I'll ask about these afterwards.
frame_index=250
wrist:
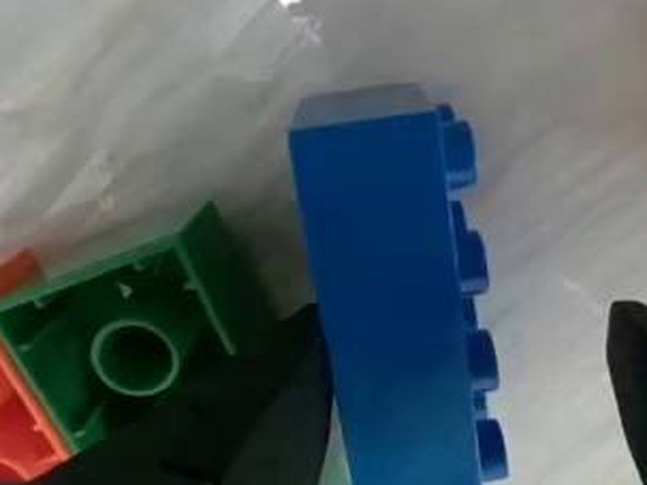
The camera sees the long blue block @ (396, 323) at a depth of 0.09 m.
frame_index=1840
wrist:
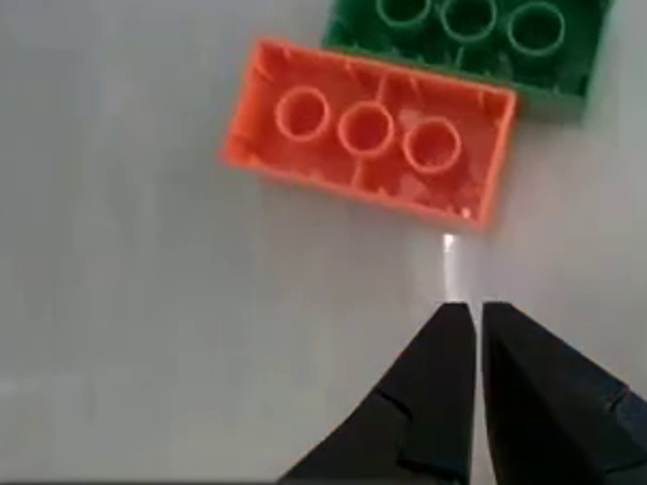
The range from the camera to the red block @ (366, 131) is 0.16 m.
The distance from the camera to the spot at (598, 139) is 0.17 m.
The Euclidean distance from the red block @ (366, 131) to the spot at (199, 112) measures 0.06 m.
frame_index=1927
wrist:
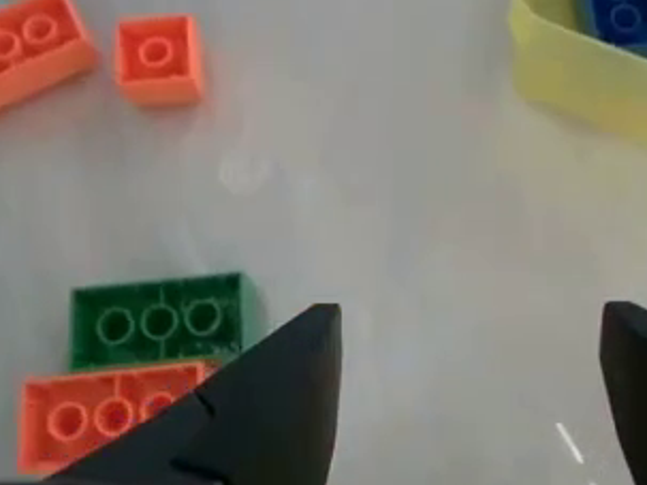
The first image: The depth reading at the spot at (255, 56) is 0.11 m.
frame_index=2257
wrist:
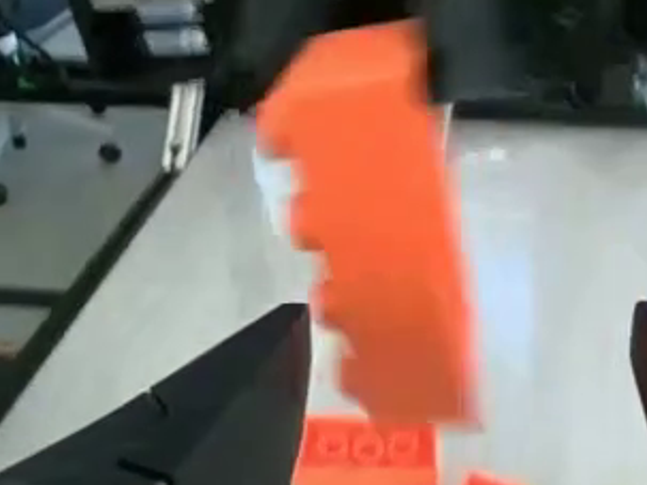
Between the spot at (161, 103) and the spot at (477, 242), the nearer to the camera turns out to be the spot at (477, 242).
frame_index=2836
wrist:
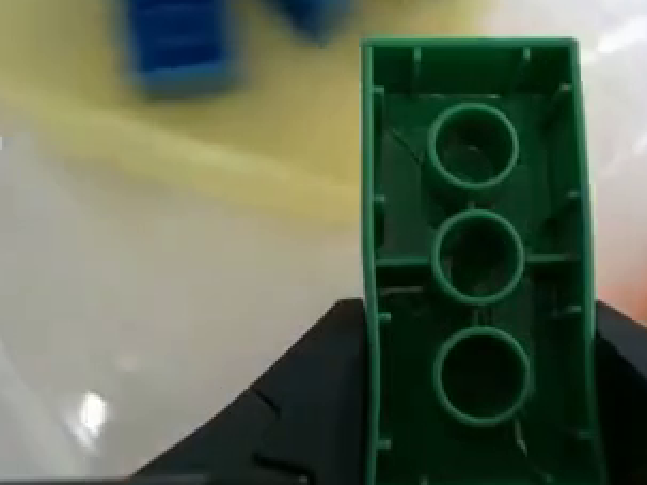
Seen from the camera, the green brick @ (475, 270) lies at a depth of 0.10 m.
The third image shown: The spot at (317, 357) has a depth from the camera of 0.09 m.
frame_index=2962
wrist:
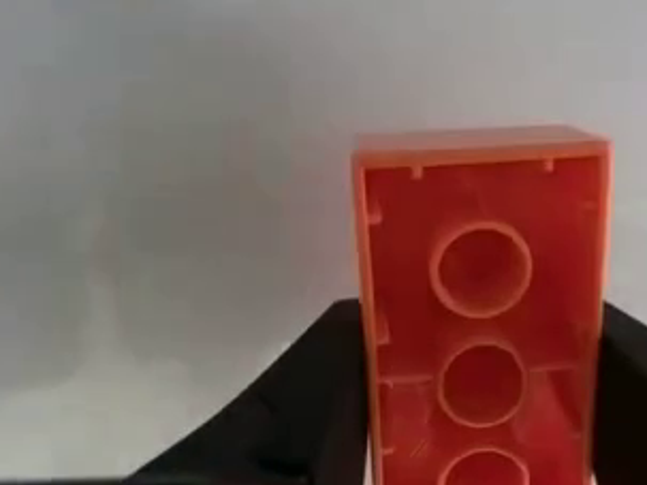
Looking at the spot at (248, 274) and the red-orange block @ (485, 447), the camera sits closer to the red-orange block @ (485, 447).
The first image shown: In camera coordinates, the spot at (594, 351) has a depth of 0.13 m.
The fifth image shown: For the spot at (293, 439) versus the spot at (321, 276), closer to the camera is the spot at (293, 439).
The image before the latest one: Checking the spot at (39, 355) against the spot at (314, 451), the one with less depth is the spot at (314, 451).
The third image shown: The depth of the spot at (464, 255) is 0.28 m.
